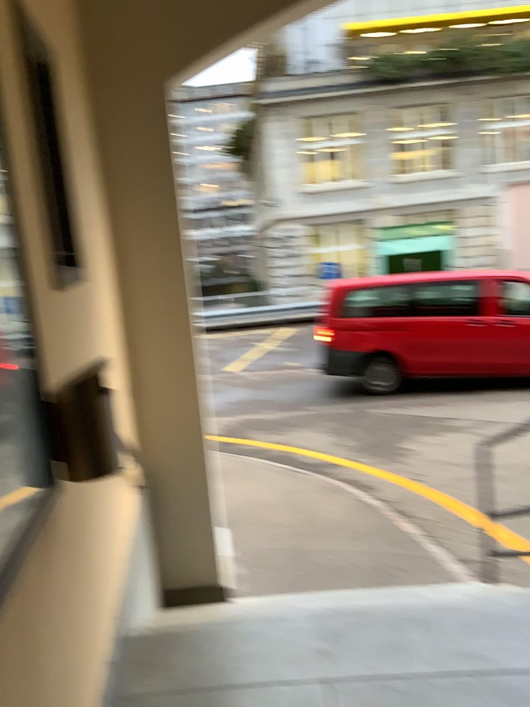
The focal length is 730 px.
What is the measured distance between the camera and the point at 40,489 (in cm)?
191

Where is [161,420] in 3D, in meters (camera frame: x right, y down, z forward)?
(-0.65, 0.41, 4.55)

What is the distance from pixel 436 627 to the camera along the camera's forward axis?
269 cm

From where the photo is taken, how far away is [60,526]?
225cm

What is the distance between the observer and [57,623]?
6.39ft

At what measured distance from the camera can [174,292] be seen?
4.43 m

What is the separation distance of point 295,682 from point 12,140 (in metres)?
1.91

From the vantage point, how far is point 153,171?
432 centimetres

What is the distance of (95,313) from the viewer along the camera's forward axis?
3.97 meters

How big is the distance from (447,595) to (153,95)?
3095 millimetres

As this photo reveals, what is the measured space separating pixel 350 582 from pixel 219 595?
2.79 ft

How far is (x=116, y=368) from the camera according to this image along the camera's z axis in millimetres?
4411

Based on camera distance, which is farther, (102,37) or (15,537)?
(102,37)

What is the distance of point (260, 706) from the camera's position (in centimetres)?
227

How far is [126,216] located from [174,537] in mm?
2029

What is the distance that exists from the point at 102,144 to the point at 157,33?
69 cm

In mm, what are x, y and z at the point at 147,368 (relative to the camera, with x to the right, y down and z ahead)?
(-729, 91, 4515)

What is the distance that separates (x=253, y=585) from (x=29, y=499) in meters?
3.38

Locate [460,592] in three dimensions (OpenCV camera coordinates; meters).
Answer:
(0.81, 0.99, 3.07)
